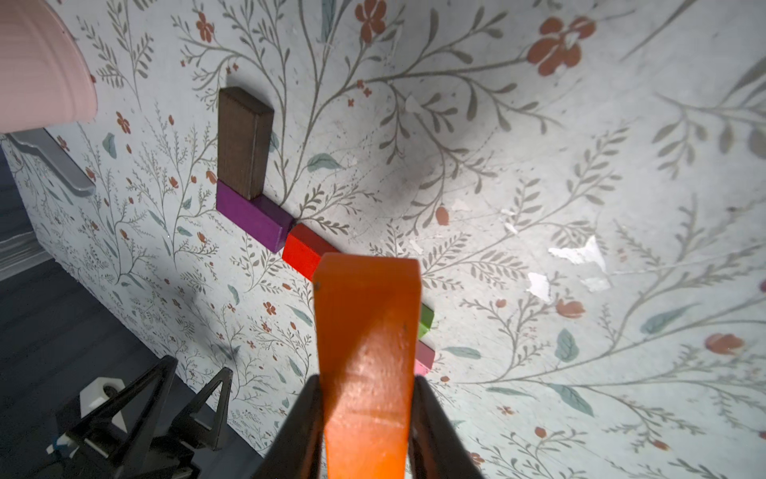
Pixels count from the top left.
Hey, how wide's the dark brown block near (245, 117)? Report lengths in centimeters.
The dark brown block near (245, 117): about 3.7 centimeters.
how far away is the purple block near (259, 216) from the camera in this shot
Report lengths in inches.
Somewhere near 8.0 inches.
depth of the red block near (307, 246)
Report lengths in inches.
7.7 inches from the camera.
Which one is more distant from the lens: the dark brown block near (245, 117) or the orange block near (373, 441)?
It's the dark brown block.
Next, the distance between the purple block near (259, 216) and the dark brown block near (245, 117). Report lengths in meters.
They're about 0.067 meters apart.
